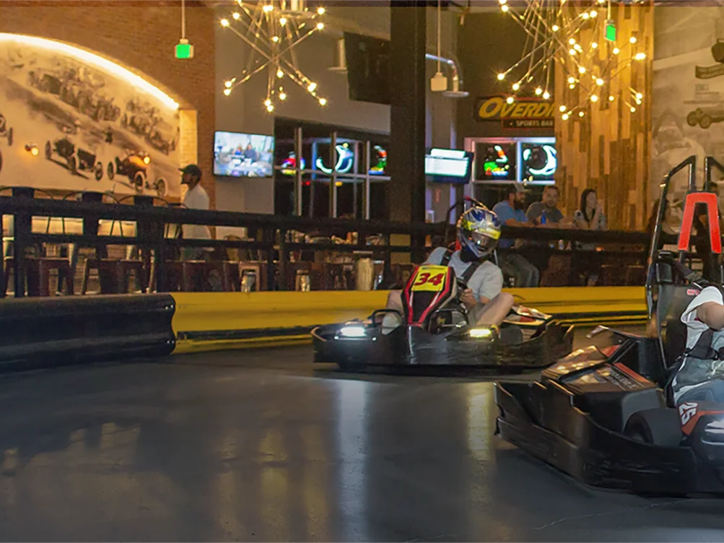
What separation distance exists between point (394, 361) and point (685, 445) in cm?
478

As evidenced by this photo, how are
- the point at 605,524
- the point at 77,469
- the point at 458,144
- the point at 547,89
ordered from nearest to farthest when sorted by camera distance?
the point at 605,524, the point at 77,469, the point at 547,89, the point at 458,144

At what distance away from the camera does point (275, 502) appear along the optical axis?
15.6 feet

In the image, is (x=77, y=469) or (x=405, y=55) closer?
(x=77, y=469)

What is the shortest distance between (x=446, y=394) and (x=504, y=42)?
2250 cm

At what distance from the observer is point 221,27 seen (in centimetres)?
2436

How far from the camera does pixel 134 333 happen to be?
10.6 meters

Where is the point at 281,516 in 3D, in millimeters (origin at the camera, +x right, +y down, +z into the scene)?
(-257, 801, 4497)

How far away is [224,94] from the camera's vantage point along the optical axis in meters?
24.5

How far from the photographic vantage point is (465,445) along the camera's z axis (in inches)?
243

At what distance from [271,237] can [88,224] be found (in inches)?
116

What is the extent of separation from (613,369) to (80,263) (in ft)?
20.6

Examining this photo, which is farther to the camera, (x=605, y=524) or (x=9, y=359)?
(x=9, y=359)

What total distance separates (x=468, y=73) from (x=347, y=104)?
364 cm

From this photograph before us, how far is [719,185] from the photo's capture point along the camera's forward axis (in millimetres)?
22056

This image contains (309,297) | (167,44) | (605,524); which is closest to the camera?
(605,524)

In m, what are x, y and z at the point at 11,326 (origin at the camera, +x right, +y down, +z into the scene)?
(-2.30, 0.37, 9.35)

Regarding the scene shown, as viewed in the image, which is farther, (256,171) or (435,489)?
(256,171)

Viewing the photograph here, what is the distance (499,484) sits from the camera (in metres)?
5.14

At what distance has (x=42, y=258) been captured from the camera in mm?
10615

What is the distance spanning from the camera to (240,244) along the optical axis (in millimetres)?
12368

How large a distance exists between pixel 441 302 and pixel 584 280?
8447mm

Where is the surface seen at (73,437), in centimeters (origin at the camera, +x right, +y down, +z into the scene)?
(-130, 75, 635)
